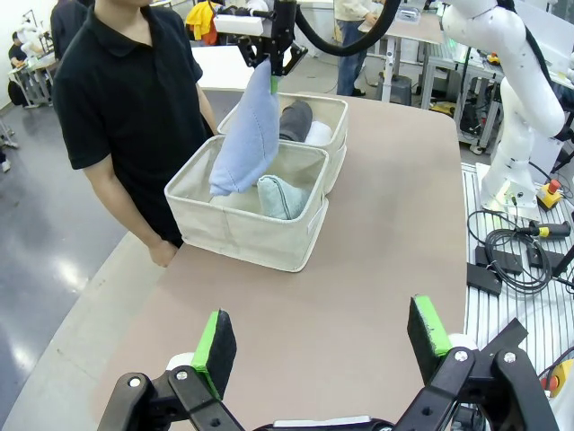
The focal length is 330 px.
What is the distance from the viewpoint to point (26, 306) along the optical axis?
4.398 feet

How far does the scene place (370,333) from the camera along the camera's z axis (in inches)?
21.77

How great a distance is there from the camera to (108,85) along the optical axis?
20.07 inches

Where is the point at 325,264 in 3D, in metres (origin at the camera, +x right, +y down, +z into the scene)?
(0.079, 0.100, 0.660)

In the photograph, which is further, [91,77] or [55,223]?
[55,223]

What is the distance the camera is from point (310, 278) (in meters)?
0.63

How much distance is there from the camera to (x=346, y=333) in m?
0.55

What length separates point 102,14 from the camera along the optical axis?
464 mm

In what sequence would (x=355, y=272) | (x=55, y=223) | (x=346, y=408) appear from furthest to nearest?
(x=55, y=223)
(x=355, y=272)
(x=346, y=408)

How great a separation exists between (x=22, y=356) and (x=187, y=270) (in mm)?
1391

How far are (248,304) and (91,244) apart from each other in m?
1.57

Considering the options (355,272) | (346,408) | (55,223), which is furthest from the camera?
(55,223)

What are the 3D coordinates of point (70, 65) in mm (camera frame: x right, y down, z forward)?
(-394, -277, 459)

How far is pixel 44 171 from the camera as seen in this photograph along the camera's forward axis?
218.7 cm

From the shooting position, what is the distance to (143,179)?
2.248ft

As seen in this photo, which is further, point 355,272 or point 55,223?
point 55,223

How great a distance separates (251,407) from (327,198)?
1.703ft

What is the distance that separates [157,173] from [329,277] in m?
0.44

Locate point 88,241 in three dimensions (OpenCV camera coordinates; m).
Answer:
(-1.197, 0.155, 1.714)

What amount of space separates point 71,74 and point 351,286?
67.4 centimetres

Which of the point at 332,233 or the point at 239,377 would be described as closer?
the point at 239,377

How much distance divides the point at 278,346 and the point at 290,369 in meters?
0.05

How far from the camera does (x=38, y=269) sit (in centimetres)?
152.1
